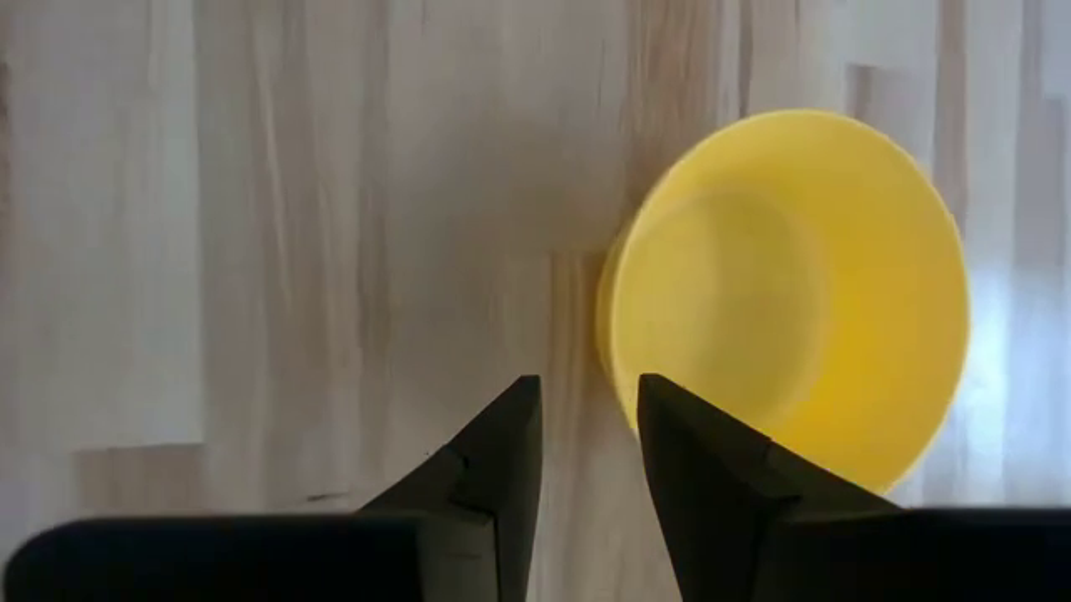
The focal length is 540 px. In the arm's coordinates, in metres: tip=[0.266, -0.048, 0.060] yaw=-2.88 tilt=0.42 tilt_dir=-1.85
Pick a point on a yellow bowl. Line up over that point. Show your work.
Yellow bowl: at (782, 286)
Where the gripper would land: (528, 359)
Offset right in the picture ≈ 0.095 m
Offset up in the picture ≈ 0.024 m
Picture right, in the arm's axes = (cos(yaw), sin(yaw)) = (cos(-2.88), sin(-2.88)) = (-0.966, -0.259)
Picture up, in the arm's axes = (-sin(yaw), cos(yaw)) = (0.259, -0.966)
Move = offset right × picture right + offset up × picture up = 0.095 × (-0.966, -0.259) + 0.024 × (0.259, -0.966) = (-0.086, -0.048) m
Goal = tip + move = (0.266, -0.048) + (-0.086, -0.048) = (0.180, -0.096) m
Length of the move = √((-0.086)² + (-0.048)²) = 0.098 m
Lined up already (within 0.02 m)? 0.098 ≥ 0.02, so no
